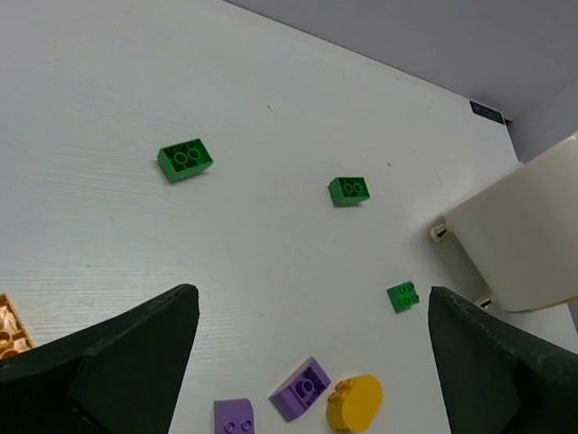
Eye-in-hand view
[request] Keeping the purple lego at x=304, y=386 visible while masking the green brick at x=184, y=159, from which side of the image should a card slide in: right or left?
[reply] Left
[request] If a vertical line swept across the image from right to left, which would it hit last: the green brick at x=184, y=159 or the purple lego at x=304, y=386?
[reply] The green brick
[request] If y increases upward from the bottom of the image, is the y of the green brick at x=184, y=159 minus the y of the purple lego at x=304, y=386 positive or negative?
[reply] Positive
